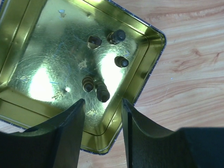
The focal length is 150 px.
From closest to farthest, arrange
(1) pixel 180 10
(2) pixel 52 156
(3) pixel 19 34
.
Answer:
(2) pixel 52 156, (3) pixel 19 34, (1) pixel 180 10

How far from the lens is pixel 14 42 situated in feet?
0.622

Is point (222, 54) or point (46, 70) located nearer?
point (46, 70)

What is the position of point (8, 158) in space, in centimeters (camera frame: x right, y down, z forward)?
(-2.8, 2.0, 3.9)

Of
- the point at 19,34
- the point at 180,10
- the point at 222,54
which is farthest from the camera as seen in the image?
the point at 222,54

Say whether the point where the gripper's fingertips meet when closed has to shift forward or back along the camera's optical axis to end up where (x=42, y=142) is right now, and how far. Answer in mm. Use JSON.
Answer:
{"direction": "back", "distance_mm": 97}

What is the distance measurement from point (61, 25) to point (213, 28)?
23.3cm

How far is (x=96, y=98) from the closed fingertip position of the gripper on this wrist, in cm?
7.8

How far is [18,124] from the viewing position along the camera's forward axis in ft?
0.545

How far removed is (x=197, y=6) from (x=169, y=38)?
2.50 inches

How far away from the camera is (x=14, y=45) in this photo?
19.1 centimetres

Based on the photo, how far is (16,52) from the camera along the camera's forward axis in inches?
7.62

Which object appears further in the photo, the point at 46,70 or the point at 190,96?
the point at 190,96

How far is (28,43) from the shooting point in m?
0.194

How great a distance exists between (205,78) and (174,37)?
9.1 cm

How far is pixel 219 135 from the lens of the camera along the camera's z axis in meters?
0.033

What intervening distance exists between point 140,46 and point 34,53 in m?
0.148

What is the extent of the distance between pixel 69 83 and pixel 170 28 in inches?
6.75

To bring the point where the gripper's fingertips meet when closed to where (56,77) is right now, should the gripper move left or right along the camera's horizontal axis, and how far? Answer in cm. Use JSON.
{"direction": "left", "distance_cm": 6.8}

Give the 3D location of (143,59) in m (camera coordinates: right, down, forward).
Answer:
(0.047, -0.037, 0.223)

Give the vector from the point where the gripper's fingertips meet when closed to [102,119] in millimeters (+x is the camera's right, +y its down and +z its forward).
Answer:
(-5, 36, 85)

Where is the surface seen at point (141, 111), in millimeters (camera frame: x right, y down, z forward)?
(48, 44, 246)

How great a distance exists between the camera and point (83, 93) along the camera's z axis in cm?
22.0

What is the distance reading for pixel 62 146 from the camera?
7.2cm

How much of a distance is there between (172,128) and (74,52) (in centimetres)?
20.4

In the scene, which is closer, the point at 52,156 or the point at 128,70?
the point at 52,156

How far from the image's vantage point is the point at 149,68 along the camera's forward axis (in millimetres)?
187
